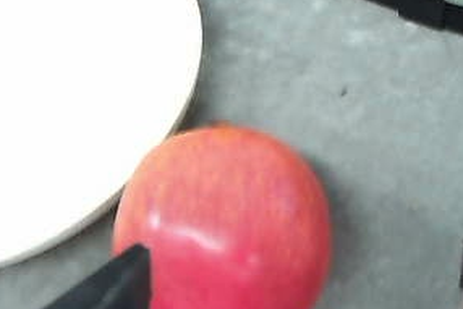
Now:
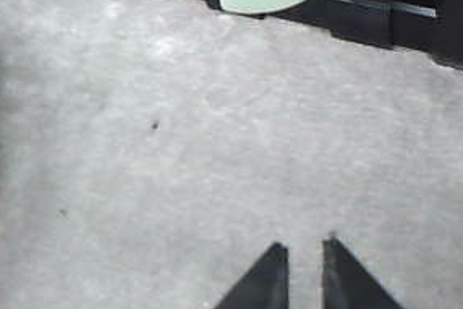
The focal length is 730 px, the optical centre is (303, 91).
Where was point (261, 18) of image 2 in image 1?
[442, 28]
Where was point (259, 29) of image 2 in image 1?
[438, 38]
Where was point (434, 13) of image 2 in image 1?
out of view
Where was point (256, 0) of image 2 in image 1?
out of view
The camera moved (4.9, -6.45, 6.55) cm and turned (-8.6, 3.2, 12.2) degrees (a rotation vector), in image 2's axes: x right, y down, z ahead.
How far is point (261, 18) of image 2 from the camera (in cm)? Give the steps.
Match in image 1: (442, 28)
Lens distortion: small
Corrected for the turn = (442, 28) rotated by (8.6, -3.2, -12.2) degrees = (375, -107)
Parallax in y = -107 - 18 = -125 px
Pixels from centre = -107 - 91 = -198 px
Depth = (focal length * move down - pixels from centre * move ahead) / parallax = (730 * (-6.45) - (-198) * 6.55) / (-125) = (-4708.5 - (-1296.9)) / (-125) = -3411.6 / (-125) = 27.3 cm
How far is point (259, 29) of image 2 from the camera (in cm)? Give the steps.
Match in image 1: (438, 38)
Lens distortion: small
Corrected for the turn = (438, 38) rotated by (8.6, -3.2, -12.2) degrees = (373, -96)
Parallax in y = -96 - 29 = -125 px
Pixels from centre = -96 - 91 = -187 px
Depth = (focal length * move down - pixels from centre * move ahead) / parallax = (730 * (-6.45) - (-187) * 6.55) / (-125) = (-4708.5 - (-1224.85)) / (-125) = -3483.65 / (-125) = 27.9 cm
